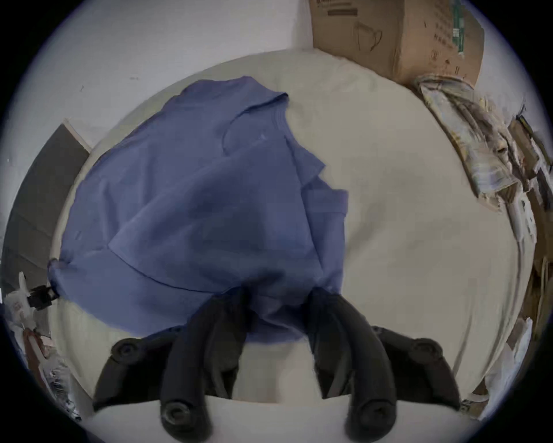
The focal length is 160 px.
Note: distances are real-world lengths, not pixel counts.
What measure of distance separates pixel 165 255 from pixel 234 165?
0.140 meters

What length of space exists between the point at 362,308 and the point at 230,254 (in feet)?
0.422

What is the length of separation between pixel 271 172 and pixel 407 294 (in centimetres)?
18.4

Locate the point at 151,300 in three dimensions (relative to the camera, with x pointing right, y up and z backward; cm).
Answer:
(-15.9, -9.9, -15.3)

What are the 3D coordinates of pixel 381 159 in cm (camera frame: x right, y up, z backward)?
(11.1, 6.6, -14.3)

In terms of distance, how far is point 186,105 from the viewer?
251 millimetres

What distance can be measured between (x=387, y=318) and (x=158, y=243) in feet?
0.807

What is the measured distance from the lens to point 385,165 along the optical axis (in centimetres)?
13.9

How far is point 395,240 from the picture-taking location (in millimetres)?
109

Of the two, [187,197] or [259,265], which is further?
[187,197]

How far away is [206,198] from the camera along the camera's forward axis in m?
0.182

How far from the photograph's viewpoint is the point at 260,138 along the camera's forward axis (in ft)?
0.538

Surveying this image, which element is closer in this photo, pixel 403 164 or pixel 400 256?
pixel 400 256

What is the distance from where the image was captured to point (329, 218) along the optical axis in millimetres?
121

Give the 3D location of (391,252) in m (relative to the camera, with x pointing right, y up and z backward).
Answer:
(0.090, -0.024, -0.106)

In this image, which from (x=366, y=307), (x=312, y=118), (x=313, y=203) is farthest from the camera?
(x=312, y=118)

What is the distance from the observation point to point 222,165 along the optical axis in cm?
19.3

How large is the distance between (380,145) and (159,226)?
0.285 metres

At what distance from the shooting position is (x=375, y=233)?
11.4cm

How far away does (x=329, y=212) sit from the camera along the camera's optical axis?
0.404 feet

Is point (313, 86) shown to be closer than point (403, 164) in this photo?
No

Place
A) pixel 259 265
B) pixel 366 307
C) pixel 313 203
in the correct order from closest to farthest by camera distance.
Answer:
pixel 366 307, pixel 313 203, pixel 259 265

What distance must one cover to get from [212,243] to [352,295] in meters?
0.142
